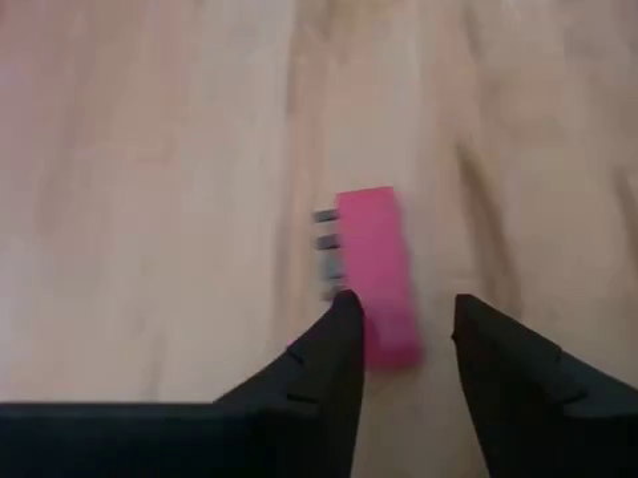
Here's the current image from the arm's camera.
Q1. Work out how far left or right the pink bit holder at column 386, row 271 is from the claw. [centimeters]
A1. left: 0.7 cm

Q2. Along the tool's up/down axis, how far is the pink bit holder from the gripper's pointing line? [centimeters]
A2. up: 0.7 cm

